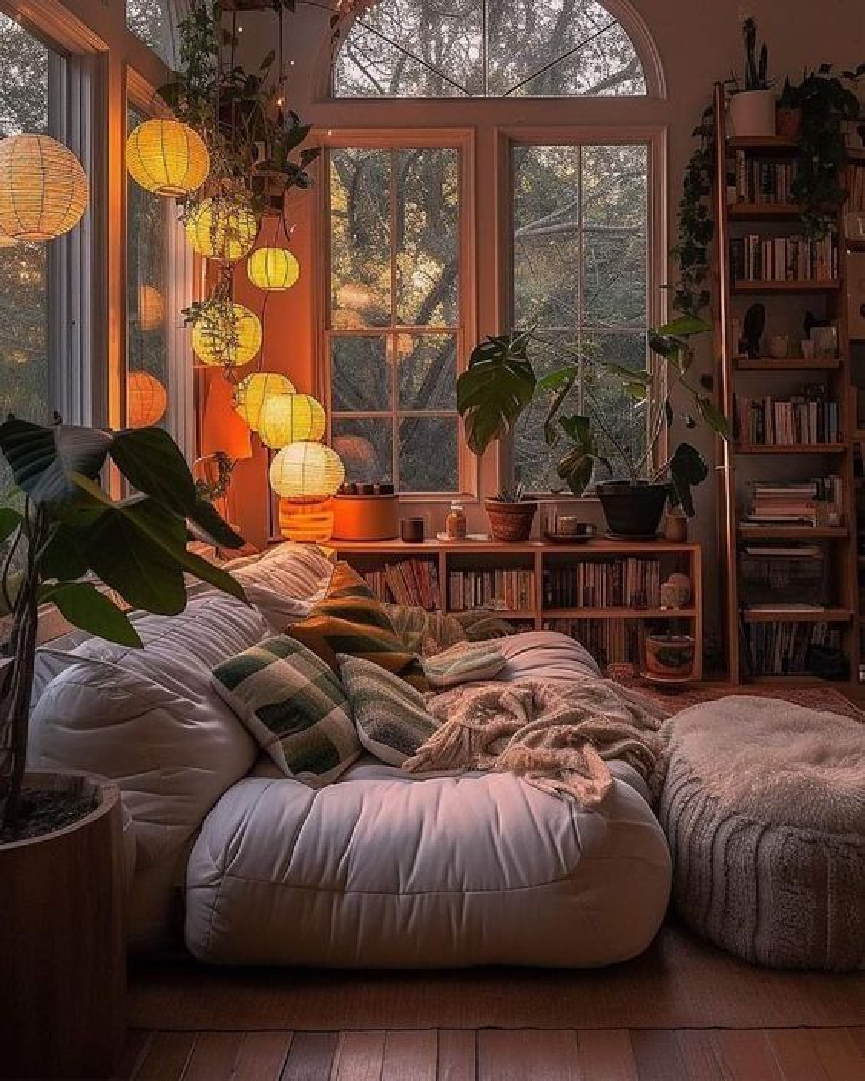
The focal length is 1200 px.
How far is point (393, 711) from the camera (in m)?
3.06
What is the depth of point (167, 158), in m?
4.03
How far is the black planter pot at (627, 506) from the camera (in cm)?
556.2
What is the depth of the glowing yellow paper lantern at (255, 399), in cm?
512.9
